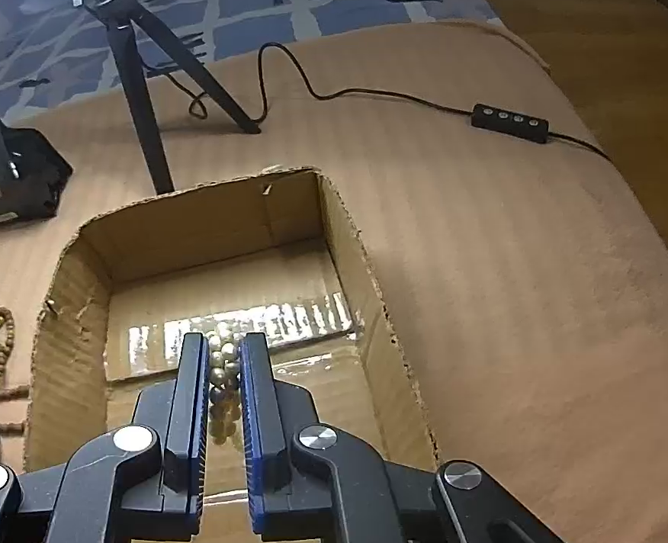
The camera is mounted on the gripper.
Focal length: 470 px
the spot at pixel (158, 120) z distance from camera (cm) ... 43.9
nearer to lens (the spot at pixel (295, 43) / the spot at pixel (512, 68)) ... spot at pixel (512, 68)
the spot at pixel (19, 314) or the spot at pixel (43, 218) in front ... spot at pixel (19, 314)
